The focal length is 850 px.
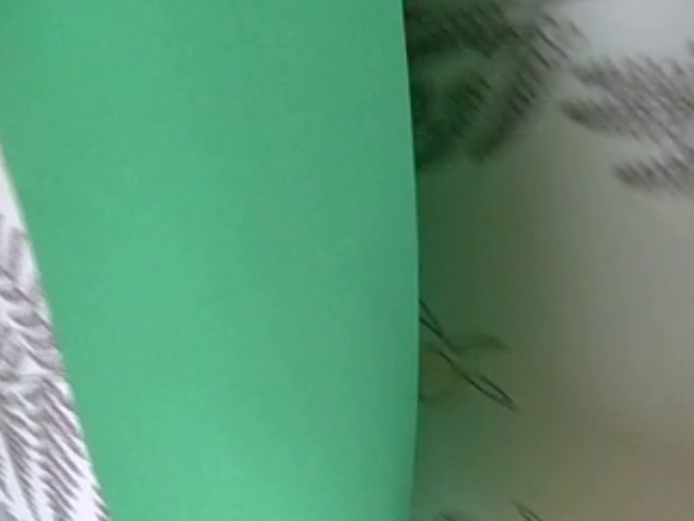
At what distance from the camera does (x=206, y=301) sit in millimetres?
121

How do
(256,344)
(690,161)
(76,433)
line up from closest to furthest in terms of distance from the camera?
(690,161) → (256,344) → (76,433)

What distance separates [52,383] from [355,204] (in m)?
0.099

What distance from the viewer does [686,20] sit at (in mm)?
70

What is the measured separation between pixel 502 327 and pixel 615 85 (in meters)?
0.029

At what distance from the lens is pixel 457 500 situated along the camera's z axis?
0.104 metres

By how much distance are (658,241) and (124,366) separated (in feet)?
0.309

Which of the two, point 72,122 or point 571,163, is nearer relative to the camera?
point 571,163

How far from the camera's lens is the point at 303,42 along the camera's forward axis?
0.308 feet

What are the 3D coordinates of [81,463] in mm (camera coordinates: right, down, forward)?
(-54, 41, 173)

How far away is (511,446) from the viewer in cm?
9.6

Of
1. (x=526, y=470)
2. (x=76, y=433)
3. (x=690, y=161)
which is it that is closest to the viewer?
(x=690, y=161)

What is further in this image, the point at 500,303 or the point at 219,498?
the point at 219,498

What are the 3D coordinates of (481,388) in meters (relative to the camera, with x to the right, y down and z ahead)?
(0.016, 0.015, 0.097)

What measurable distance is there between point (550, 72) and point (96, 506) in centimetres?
13.6

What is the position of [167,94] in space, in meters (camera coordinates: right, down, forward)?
(-0.023, -0.021, 0.111)

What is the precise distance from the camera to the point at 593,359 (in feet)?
0.280

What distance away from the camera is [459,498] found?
0.104m

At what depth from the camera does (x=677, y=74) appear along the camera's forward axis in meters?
0.072

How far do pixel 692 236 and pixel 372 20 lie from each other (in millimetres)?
38

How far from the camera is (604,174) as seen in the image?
79mm

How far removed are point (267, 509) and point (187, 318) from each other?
0.032 metres

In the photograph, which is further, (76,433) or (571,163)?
(76,433)
